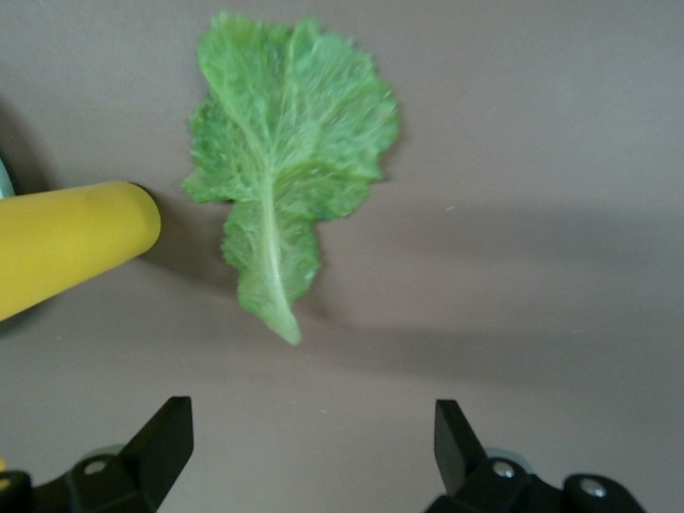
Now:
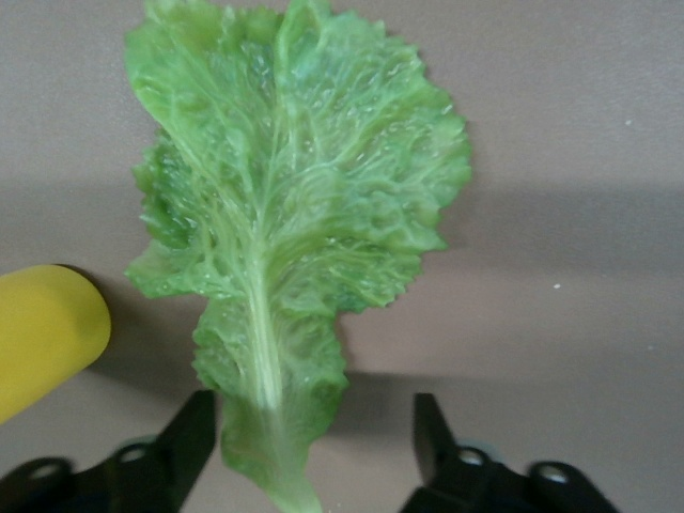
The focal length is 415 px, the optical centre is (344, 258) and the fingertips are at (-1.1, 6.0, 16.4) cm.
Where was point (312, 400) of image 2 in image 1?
[297, 270]
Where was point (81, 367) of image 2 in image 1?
[143, 250]
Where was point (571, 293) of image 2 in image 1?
[459, 211]
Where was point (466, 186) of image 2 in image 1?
[396, 140]
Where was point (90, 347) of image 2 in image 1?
[150, 237]
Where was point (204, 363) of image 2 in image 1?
[229, 245]
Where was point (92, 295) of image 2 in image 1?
[151, 203]
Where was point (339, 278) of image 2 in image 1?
[317, 197]
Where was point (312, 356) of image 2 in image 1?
[298, 244]
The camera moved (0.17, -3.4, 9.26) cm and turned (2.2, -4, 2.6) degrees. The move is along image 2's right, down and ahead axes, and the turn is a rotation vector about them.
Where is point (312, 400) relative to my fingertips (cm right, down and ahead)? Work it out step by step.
In image 1: (297, 270)
Lens distortion: small
Corrected for the turn = (297, 270) rotated by (-2.2, 4, -2.6) degrees = (327, 287)
Shift in y = 287 - 400 = -113 px
Pixels from centre = 287 - 258 = 29 px
Depth = (focal length * move down - pixels from centre * move ahead) / shift = (415 * (-3.4) - 29 * 9.26) / (-113) = (-1411 - 268.54) / (-113) = -1679.54 / (-113) = 14.9 cm
Right of the camera = (x - centre x) * depth / focal length = (312 - 344) * 14.9 / 415 = -1.1 cm
Down from the camera = (y - centre y) * depth / focal length = (400 - 258) * 14.9 / 415 = 5.1 cm
From the fingertips = (right, down, depth) - fingertips = (-1.1, 5.1, 14.9) - (-1.1, 6.0, 16.4) = (0.0, -0.9, -1.5) cm
Between the fingers? maybe
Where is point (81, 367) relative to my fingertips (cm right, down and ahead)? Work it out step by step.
In image 1: (143, 250)
Lens distortion: small
Corrected for the turn = (143, 250) rotated by (-2.2, 4, -2.6) degrees = (178, 274)
Shift in x = 178 - 81 = 97 px
Pixels from centre = 178 - 344 = -166 px
Depth = (focal length * move right - pixels from centre * move ahead) / shift = (415 * 0.17 - (-166) * 9.26) / 97 = (70.55 - (-1537.16)) / 97 = 1607.71 / 97 = 16.6 cm
Right of the camera = (x - centre x) * depth / focal length = (81 - 344) * 16.6 / 415 = -10.5 cm
Down from the camera = (y - centre y) * depth / focal length = (367 - 258) * 16.6 / 415 = 4.4 cm
From the fingertips = (right, down, depth) - fingertips = (-10.5, 4.4, 16.6) - (-1.1, 6.0, 16.4) = (-9.4, -1.6, 0.2) cm
Between the fingers? no
